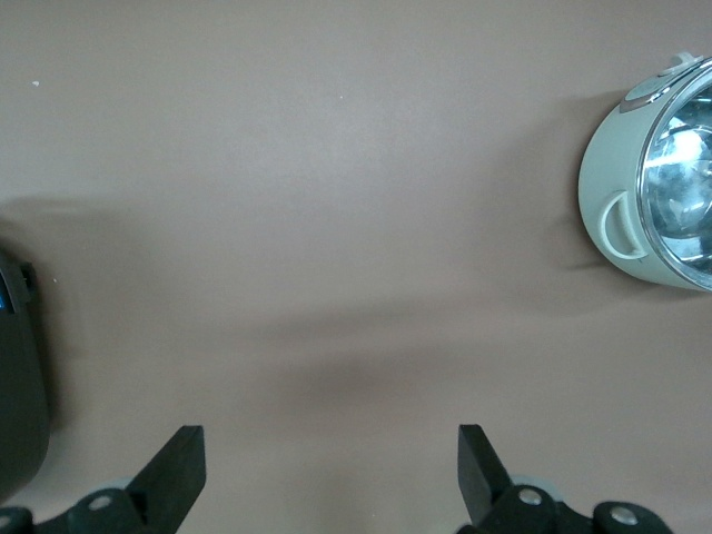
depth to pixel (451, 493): 0.606 m
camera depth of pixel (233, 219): 0.550 m
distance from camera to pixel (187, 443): 0.137 m
